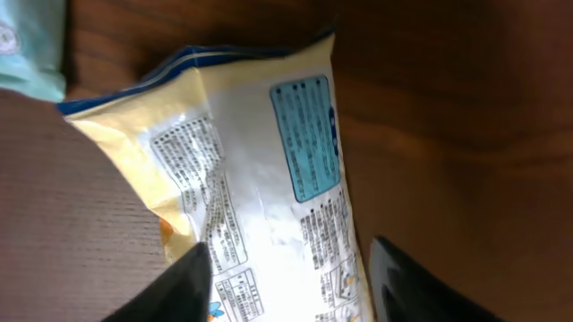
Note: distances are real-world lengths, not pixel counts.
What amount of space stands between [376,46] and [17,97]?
0.679ft

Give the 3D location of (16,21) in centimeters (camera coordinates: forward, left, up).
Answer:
(12.1, 11.2, 5.8)

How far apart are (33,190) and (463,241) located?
0.976 feet

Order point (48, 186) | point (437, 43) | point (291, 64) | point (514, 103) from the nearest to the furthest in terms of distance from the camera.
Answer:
point (291, 64) < point (48, 186) < point (437, 43) < point (514, 103)

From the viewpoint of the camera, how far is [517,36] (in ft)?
0.683

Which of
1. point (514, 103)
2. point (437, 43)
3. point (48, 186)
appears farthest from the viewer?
point (514, 103)

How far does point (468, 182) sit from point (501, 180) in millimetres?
32

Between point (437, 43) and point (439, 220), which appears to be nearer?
point (437, 43)

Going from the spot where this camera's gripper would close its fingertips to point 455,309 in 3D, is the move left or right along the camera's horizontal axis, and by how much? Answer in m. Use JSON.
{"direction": "right", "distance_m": 0.033}

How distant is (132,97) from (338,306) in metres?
0.159

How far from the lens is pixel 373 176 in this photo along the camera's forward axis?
20.4 cm

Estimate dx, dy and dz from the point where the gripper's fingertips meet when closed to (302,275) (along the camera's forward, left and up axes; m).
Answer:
(0.064, -0.010, -0.028)

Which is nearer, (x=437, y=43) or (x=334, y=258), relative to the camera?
(x=334, y=258)

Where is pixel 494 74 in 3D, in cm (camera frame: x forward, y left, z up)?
(21.0, -15.4, 6.2)

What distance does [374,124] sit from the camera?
0.197m

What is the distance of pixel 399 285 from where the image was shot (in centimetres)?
7.2

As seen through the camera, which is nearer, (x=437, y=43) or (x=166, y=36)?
(x=166, y=36)

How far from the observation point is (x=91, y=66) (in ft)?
0.509

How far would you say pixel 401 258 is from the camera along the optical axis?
78 millimetres

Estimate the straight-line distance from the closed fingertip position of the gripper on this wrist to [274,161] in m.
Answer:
0.057

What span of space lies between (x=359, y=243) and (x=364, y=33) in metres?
0.144

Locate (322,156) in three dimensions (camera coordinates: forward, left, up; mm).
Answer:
(152, -20, 1)

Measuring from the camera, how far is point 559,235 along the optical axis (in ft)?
0.834

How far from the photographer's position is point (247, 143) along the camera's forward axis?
0.135 m

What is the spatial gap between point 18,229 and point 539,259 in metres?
0.390

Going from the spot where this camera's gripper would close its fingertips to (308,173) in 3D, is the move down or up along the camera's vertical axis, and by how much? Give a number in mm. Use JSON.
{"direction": "up", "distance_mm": 28}

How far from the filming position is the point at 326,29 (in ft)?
0.585
